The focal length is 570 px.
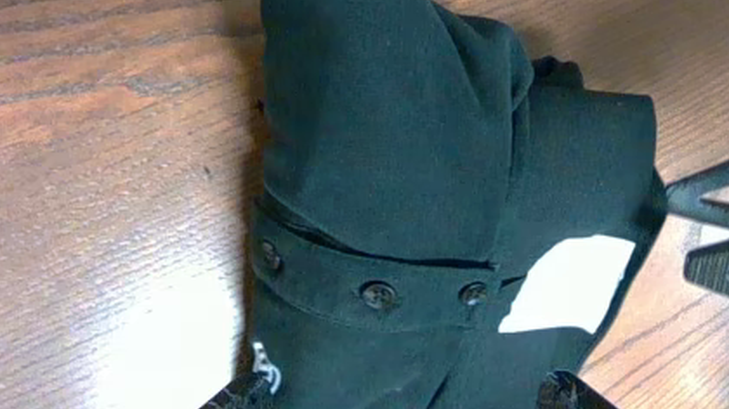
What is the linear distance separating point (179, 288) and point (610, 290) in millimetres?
196

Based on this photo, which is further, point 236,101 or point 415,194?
point 236,101

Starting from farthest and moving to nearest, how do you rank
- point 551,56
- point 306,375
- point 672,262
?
point 672,262
point 551,56
point 306,375

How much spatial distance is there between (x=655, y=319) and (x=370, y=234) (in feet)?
0.840

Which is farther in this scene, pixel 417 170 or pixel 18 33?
pixel 18 33

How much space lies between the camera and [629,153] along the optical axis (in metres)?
0.234

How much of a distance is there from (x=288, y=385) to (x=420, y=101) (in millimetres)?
122

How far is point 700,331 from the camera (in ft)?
1.241

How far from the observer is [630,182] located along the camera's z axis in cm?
23.5

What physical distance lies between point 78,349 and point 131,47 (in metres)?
0.129

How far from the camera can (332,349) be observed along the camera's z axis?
0.715ft

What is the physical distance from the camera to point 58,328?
0.791 feet

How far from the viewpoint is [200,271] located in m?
0.259

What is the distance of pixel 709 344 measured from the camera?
0.382 m

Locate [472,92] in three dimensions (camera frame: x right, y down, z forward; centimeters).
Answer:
(4.1, -4.2, 20.7)

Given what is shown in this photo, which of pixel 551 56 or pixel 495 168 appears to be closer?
pixel 495 168

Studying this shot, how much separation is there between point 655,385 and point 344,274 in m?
0.276

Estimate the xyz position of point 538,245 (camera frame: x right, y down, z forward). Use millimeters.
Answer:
(73, 17, 231)

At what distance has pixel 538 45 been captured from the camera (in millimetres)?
316

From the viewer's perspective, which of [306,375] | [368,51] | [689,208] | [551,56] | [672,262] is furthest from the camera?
[672,262]

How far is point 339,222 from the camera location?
0.203 metres

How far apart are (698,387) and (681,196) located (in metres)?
0.213

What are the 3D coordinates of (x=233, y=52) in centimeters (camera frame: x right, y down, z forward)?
(-5.8, -6.8, 25.8)
